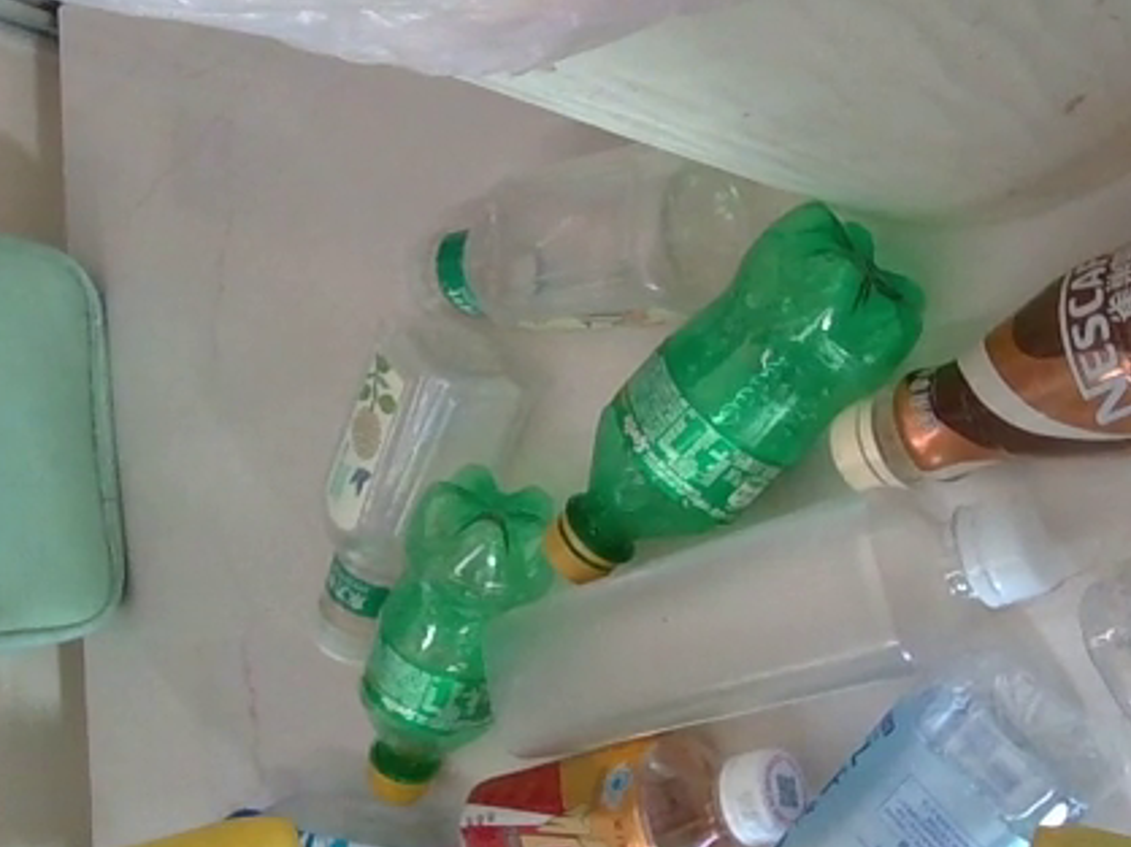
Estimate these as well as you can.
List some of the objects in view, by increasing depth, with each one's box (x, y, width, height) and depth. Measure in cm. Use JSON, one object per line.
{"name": "clear bottle white cap", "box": [952, 495, 122, 114], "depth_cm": 29.8}
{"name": "green plastic bottle", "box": [547, 203, 376, 379], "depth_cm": 32.6}
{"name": "clear bottle white cap", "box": [828, 392, 76, 101], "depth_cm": 33.8}
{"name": "clear bottle white cap", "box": [717, 750, 92, 97], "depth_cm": 34.5}
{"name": "green plastic bottle", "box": [360, 465, 192, 339], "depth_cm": 40.8}

